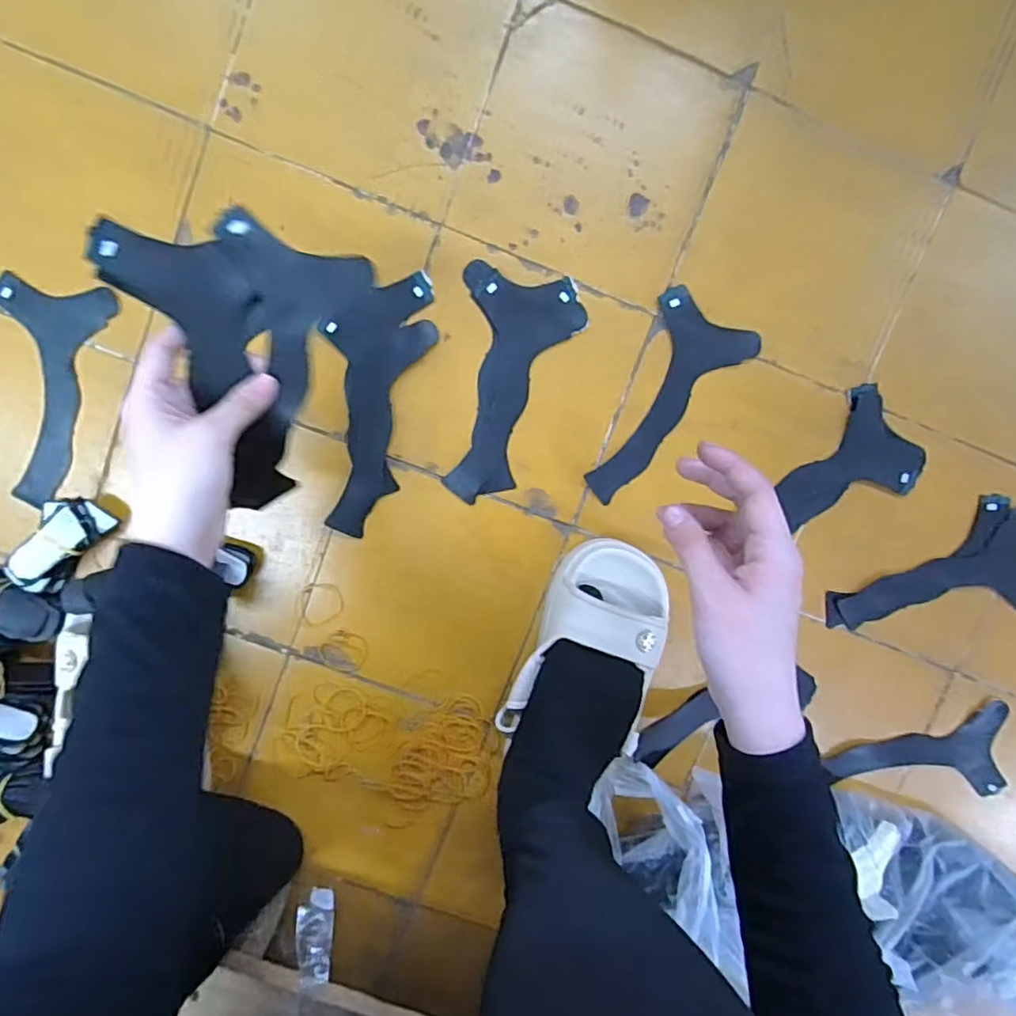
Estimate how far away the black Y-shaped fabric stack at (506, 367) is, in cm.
52.5
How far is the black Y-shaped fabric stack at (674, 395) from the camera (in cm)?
53.4
